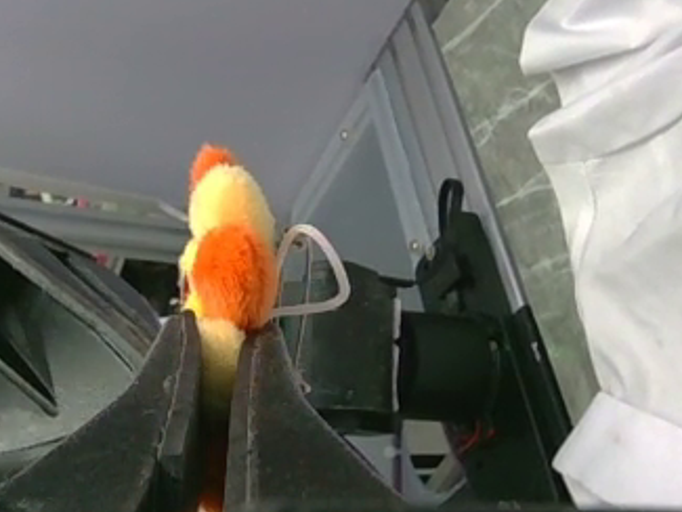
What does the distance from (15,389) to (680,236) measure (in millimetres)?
305

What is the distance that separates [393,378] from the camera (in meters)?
0.480

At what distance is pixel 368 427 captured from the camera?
1.603ft

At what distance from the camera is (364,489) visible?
3.18 inches

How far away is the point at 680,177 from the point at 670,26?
0.075m

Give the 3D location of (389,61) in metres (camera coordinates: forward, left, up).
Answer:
(0.720, -0.037, 0.153)

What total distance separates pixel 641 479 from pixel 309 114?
452 millimetres

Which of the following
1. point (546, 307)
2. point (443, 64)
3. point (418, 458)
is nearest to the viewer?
point (546, 307)

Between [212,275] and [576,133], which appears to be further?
[576,133]

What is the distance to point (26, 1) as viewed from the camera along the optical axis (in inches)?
24.98

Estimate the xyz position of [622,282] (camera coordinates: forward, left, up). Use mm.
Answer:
(448, -133, -12)

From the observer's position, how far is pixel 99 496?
7.4 centimetres

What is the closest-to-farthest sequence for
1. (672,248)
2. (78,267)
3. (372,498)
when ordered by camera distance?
(372,498) < (78,267) < (672,248)

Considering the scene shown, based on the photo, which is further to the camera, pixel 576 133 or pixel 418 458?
pixel 418 458

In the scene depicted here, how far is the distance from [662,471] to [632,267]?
9.3cm

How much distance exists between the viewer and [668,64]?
1.421 ft

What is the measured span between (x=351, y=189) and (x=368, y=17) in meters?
0.142

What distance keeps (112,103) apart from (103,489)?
69.2cm

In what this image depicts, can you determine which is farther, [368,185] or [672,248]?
[368,185]

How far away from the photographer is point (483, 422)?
532mm

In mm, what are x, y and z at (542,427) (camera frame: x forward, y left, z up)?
(501, -106, -91)

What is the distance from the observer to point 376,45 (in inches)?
28.64

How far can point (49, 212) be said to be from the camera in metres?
0.777
